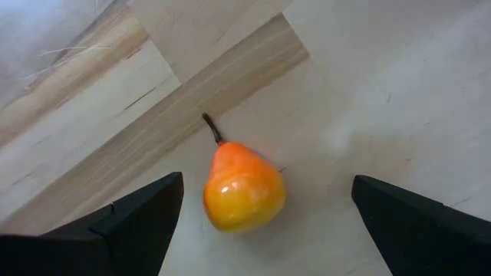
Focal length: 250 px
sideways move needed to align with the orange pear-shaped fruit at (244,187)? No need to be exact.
Left: 1 cm
